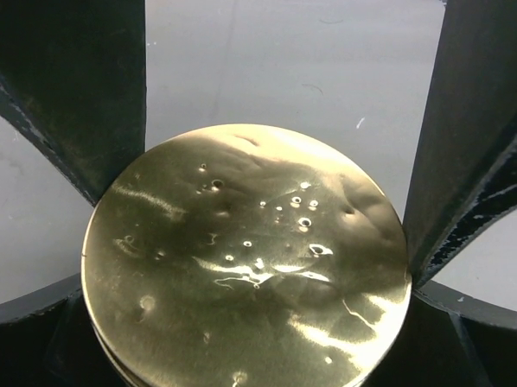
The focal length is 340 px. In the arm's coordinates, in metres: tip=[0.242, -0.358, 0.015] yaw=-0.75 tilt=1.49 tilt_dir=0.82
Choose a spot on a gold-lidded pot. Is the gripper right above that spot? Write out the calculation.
Gold-lidded pot: at (246, 281)
Going straight down, the gripper lands at: (246, 251)
Error right in the picture ≈ 0.001 m
Error up in the picture ≈ -0.041 m
Picture right, in the arm's axes = (cos(yaw), sin(yaw)) = (cos(-0.75), sin(-0.75)) = (0.732, -0.682)
Picture up, in the arm's axes = (-sin(yaw), cos(yaw)) = (0.682, 0.732)
Move = error right × picture right + error up × picture up = 0.001 × (0.732, -0.682) + (-0.041) × (0.682, 0.732) = (-0.027, -0.031) m
Goal = tip + move = (0.242, -0.358) + (-0.027, -0.031) = (0.215, -0.389) m
Length of the move = √((-0.027)² + (-0.031)²) = 0.041 m
Lined up (within 0.02 m)? 0.041 ≥ 0.02, so no
